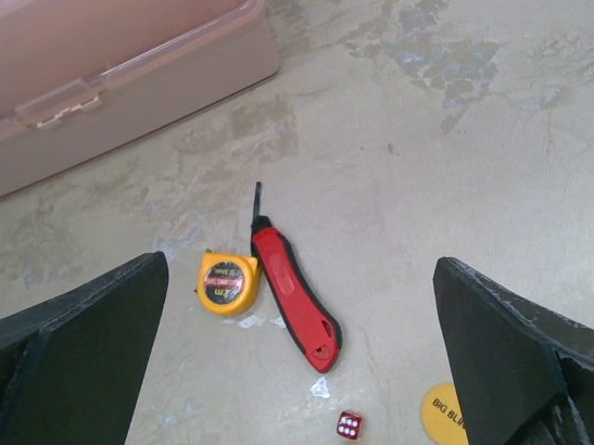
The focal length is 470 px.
[request] How far to the left or right of where the gripper is pointing is the yellow tape measure near [229, 271]? Round it.
[reply] 8 centimeters left
[request] How far away along the pointing direction is the yellow tape measure near [229, 271] from the gripper fingertips? Round it.
[reply] 15 centimeters
[request] What left-right shift would put the TCP in line with the dice? Round it.
[reply] 3 centimeters right
[request] Distance of the red utility knife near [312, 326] from the gripper fingertips? Round it.
[reply] 27 centimeters
